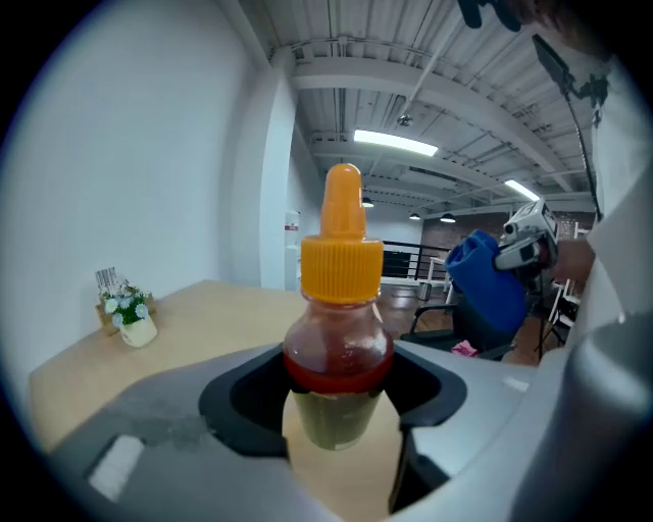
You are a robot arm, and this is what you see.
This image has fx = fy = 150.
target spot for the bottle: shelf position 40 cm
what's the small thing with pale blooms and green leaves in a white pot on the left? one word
flowers
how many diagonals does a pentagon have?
a pentagon has five diagonals.
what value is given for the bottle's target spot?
40 cm
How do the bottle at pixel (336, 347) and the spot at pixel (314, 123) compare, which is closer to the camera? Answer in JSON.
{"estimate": "bottle at pixel (336, 347)"}
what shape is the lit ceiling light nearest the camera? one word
rectangular
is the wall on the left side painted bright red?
no, it's white
